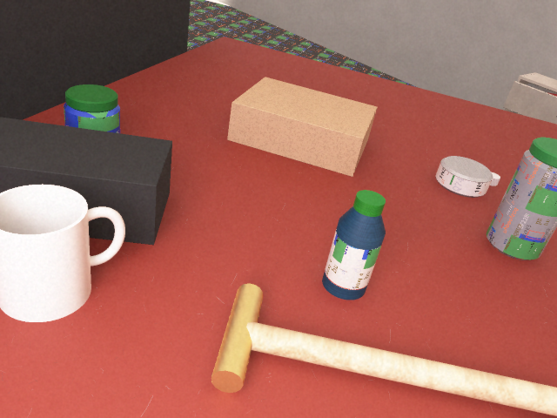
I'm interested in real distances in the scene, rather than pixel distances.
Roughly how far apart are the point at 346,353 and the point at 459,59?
11.665 feet

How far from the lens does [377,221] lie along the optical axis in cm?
49.6

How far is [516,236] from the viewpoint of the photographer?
644 mm

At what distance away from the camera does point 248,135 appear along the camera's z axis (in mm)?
807

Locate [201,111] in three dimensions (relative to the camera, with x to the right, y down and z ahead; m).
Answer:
(-0.142, -0.180, 0.910)

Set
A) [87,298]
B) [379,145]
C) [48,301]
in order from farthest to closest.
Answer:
[379,145], [87,298], [48,301]

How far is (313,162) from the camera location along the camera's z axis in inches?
31.30

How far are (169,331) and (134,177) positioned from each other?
17.0cm

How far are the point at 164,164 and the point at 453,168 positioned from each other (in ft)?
1.548

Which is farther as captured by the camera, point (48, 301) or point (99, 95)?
point (99, 95)

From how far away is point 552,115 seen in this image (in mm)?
1876

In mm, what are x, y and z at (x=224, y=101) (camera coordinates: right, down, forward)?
(-105, -211, 970)

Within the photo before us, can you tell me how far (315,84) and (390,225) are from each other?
57.7cm

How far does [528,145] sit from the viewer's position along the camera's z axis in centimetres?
104.9

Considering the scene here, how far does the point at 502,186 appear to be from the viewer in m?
0.852

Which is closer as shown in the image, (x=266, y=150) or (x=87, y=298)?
(x=87, y=298)

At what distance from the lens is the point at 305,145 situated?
78.6 centimetres
